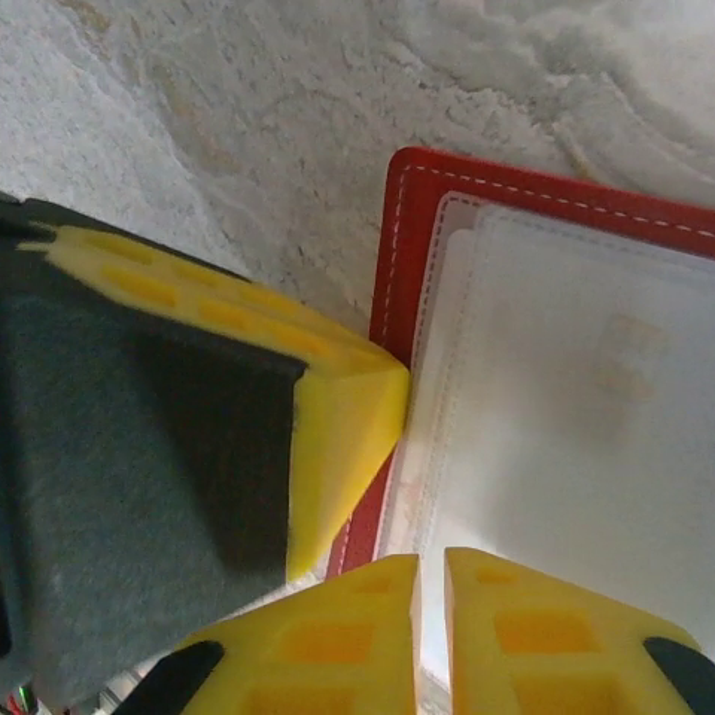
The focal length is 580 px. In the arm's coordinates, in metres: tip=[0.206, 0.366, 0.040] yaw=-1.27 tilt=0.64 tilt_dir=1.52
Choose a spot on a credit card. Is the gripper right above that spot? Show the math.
Credit card: at (648, 402)
Spot straight below the gripper: (491, 525)
Gap right in the picture ≈ 0.027 m
Gap up in the picture ≈ 0.029 m
Picture right, in the arm's axes = (cos(yaw), sin(yaw)) = (cos(-1.27), sin(-1.27)) = (0.296, -0.955)
Picture up, in the arm's axes = (-sin(yaw), cos(yaw)) = (0.955, 0.296)
Move = gap right × picture right + gap up × picture up = 0.027 × (0.296, -0.955) + 0.029 × (0.955, 0.296) = (0.036, -0.017) m
New position = tip + move = (0.206, 0.366) + (0.036, -0.017) = (0.242, 0.349) m
Distance to move = √(0.036² + (-0.017)²) = 0.040 m
Lined up (within 0.02 m)? 0.040 ≥ 0.02, so no
